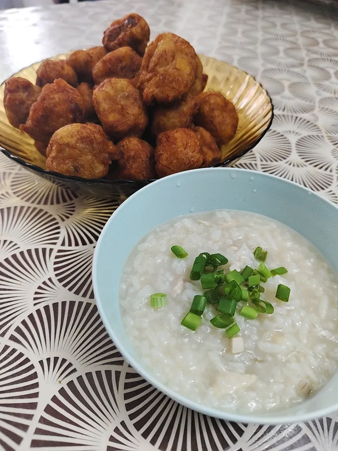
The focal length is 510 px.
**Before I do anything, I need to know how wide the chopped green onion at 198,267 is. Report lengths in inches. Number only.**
0.3

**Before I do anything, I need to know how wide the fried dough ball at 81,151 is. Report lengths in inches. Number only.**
1.8

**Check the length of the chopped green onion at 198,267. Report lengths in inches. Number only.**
0.6

